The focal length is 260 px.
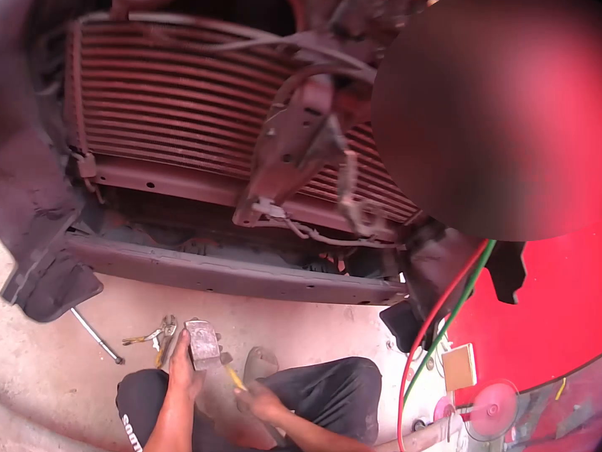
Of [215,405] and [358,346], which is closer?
[215,405]

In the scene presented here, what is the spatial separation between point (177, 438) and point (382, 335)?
1138 millimetres

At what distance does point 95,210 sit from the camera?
429 mm

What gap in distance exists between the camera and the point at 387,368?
109.4cm

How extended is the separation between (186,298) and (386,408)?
3.522 ft

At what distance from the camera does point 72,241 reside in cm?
30.2

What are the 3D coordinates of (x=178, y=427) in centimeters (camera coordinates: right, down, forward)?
(-20.1, 35.9, 30.9)

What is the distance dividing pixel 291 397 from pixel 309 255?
1.377 feet

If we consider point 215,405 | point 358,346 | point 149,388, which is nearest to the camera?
point 149,388

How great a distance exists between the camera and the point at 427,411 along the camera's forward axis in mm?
1044

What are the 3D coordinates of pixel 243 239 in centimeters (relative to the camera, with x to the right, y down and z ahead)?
(-16.0, 3.9, 69.9)

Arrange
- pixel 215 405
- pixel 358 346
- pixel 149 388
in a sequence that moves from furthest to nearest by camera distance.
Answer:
pixel 358 346 → pixel 215 405 → pixel 149 388

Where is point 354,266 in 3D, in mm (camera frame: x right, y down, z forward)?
(154, 113, 713)

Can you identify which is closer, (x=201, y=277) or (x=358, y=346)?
(x=201, y=277)

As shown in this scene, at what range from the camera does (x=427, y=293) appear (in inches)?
21.03

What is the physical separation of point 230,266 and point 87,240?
261 mm

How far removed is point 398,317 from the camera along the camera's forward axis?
24.86 inches

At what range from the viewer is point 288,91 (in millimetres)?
225

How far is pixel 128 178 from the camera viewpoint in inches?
13.07

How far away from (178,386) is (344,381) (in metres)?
0.382

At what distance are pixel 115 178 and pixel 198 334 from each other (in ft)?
1.084

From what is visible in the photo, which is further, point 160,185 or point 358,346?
point 358,346

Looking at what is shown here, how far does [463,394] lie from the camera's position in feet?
3.721
